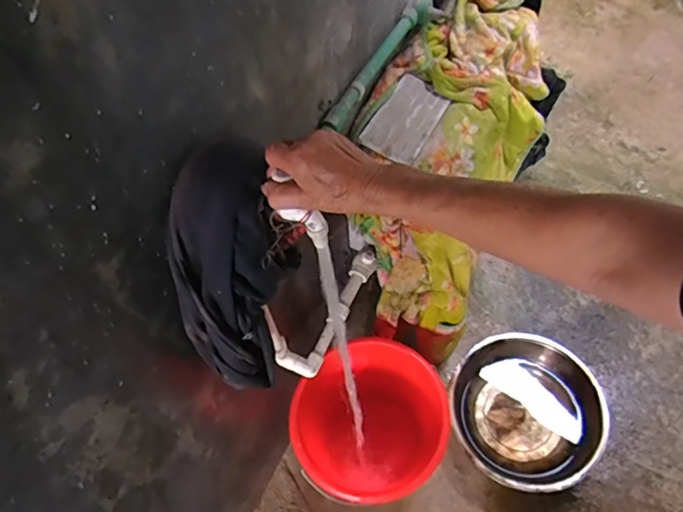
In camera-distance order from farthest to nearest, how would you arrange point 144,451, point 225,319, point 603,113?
1. point 603,113
2. point 144,451
3. point 225,319

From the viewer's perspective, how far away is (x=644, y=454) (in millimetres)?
1149

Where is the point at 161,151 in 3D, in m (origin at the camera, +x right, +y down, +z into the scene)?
(-0.165, -0.096, 0.480)

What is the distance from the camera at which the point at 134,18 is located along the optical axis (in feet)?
1.316

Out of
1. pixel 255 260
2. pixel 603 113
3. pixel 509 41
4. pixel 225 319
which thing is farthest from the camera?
pixel 603 113

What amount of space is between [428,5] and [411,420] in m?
0.868

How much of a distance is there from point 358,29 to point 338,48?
0.201 feet

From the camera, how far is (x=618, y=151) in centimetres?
169.4

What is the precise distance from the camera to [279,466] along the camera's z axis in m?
1.223

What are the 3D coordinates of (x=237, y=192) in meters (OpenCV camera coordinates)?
(-0.098, -0.060, 0.490)

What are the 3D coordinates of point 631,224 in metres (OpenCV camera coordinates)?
(0.160, -0.017, 0.277)

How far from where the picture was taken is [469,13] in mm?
1027

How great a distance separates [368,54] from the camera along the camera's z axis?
2.740 feet

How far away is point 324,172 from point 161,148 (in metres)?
0.157

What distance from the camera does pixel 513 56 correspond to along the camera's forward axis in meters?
1.069

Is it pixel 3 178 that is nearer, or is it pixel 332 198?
pixel 3 178

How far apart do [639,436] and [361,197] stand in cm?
110.6

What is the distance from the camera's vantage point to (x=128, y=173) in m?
0.454

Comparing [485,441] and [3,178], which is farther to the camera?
[485,441]

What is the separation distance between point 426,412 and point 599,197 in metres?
0.963

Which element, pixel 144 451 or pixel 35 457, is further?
pixel 144 451

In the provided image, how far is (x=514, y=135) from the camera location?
112.3cm

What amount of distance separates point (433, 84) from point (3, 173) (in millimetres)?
759
